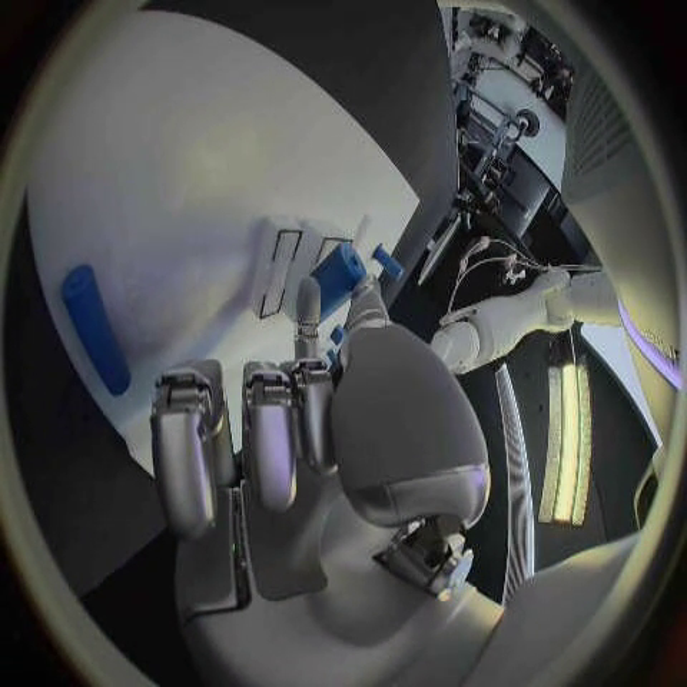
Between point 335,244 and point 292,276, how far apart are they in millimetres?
37

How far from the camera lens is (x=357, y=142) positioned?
108mm

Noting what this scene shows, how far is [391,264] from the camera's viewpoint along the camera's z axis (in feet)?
0.747

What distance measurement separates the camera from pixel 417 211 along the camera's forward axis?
0.300 m

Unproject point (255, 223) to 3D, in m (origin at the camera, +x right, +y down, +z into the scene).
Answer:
(-0.047, -0.054, 0.094)

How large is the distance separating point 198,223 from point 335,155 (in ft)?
0.297

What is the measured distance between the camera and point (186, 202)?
5.8cm

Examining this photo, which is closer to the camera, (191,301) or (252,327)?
(191,301)

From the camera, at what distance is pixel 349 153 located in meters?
0.111

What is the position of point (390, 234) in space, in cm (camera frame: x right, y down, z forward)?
(7.5, -12.8, 25.8)

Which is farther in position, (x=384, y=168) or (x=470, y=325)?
(x=470, y=325)

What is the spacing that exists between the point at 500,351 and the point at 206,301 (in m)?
0.478

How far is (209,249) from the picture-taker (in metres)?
0.081

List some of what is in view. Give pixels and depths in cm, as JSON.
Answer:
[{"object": "board", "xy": [186, 213], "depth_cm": 6.1}]

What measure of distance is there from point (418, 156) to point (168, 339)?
11.21 inches

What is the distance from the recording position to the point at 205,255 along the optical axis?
8.1cm

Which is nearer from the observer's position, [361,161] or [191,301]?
[191,301]

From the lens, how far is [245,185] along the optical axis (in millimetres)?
76
